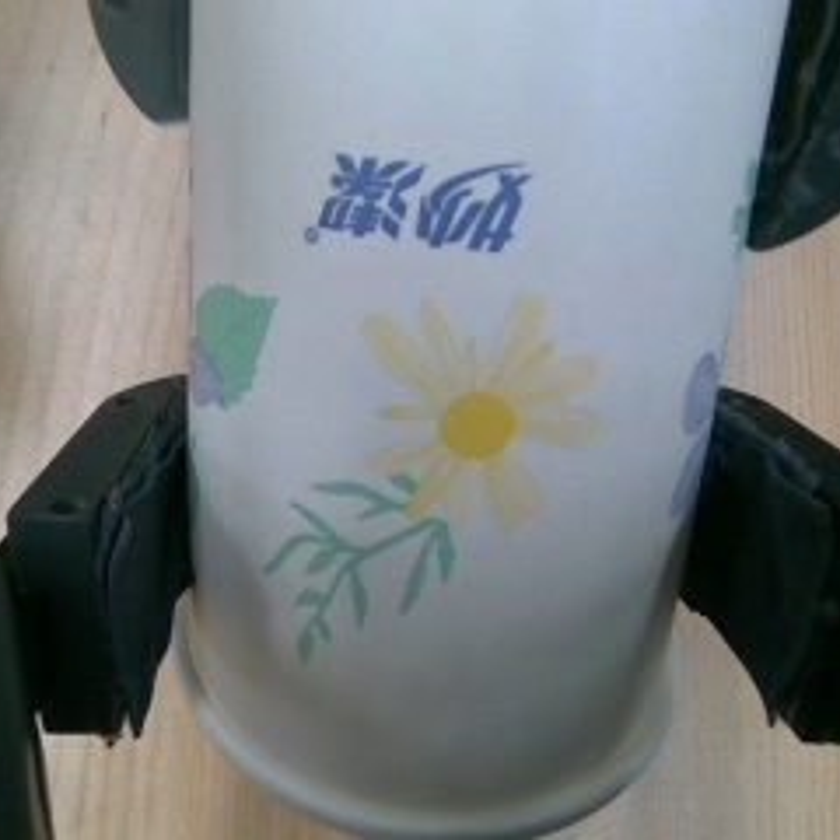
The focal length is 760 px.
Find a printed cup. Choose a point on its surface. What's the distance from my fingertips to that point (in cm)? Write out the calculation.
Where the fingertips would meet: pixel (417, 434), depth ≈ 11.2 cm
Printed cup: pixel (477, 162), depth ≈ 5.3 cm
Ahead = object depth - fingertip depth = 5.3 - 11.2 = -5.9 cm
Right of the fingertips ≈ -0.1 cm
Down from the fingertips ≈ -2.0 cm
Straight-line distance = sqrt(ahead^2 + right^2 + down^2) = sqrt((-5.9)^2 + (-0.1)^2 + (-2.0)^2) = 6.2 cm
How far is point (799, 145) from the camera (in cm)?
6.4
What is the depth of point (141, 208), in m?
0.170
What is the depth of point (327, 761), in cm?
7.2
